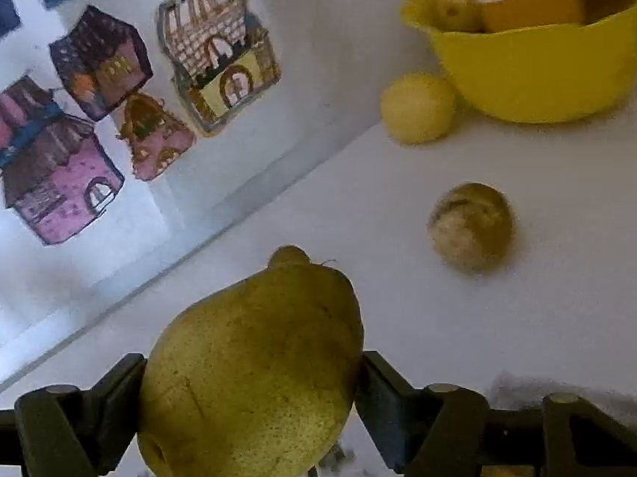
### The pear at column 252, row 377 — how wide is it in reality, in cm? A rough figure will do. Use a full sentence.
The pear at column 252, row 377 is approximately 6 centimetres in width.

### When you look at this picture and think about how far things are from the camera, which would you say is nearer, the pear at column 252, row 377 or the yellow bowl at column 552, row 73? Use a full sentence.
Comparing the pear at column 252, row 377 and the yellow bowl at column 552, row 73, the smaller distance from the camera belongs to the pear.

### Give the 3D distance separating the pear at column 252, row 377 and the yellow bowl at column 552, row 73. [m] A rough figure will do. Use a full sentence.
The direct distance between the pear at column 252, row 377 and the yellow bowl at column 552, row 73 works out to 0.31 metres.

